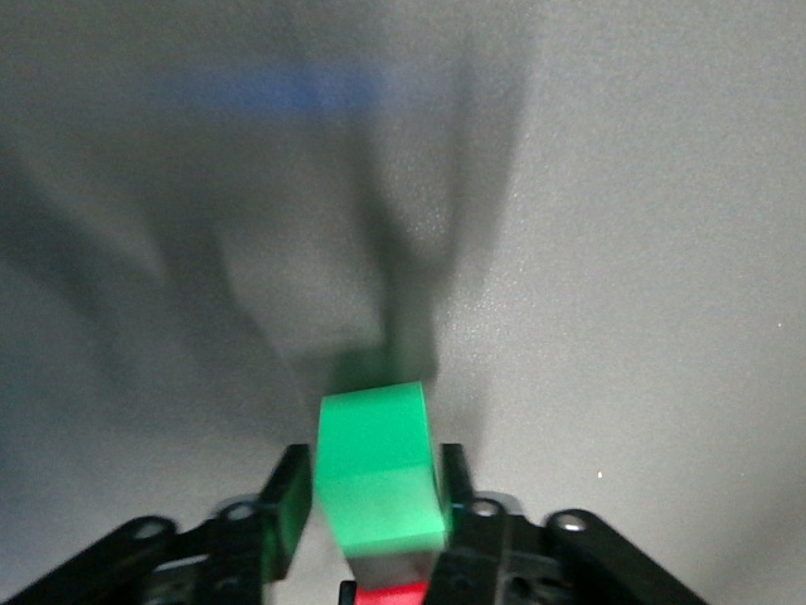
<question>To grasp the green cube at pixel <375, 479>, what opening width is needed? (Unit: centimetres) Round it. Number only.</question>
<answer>3</answer>
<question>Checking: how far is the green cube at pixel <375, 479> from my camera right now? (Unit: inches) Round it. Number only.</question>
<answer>5</answer>
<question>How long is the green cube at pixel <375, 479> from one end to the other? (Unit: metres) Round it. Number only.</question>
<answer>0.05</answer>
